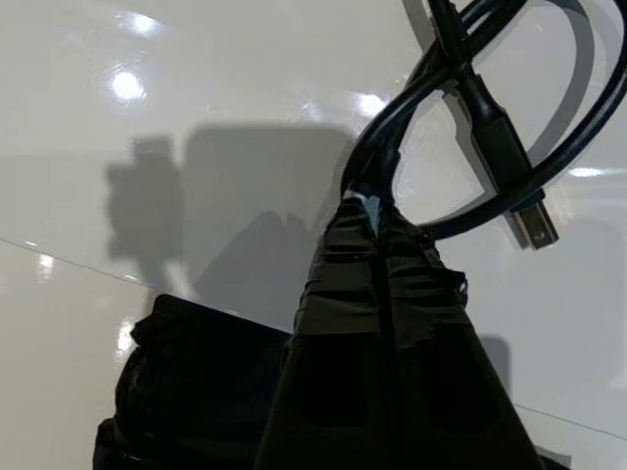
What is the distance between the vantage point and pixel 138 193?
161mm

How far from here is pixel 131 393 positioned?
0.240m

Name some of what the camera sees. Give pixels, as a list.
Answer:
- looped black cable (518, 88)

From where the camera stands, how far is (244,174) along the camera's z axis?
0.162 meters

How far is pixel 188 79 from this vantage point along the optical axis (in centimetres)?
16.0

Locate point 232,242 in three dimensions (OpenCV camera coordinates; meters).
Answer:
(-0.020, 0.002, 0.162)

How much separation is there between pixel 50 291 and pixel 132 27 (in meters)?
0.170

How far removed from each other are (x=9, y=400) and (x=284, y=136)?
21.7 cm

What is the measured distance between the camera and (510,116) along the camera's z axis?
0.538ft

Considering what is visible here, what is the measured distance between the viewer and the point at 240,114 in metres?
0.161

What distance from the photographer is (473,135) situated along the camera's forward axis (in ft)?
0.508

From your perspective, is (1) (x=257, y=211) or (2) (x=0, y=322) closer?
(1) (x=257, y=211)

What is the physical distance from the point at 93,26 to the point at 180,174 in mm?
41

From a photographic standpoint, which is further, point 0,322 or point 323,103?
point 0,322

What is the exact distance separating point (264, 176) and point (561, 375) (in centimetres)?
9.3

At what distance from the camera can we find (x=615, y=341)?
0.169m

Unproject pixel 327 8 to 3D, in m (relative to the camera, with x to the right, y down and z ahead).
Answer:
(0.003, -0.055, 0.160)
